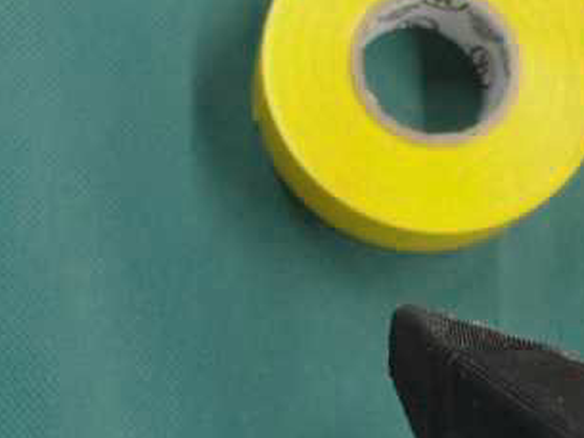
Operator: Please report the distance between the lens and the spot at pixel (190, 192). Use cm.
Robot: 26.8 cm.
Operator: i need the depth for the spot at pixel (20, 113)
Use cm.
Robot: 26.7 cm.
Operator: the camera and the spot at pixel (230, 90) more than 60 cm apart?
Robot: No.
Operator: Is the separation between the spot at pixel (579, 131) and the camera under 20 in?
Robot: Yes.
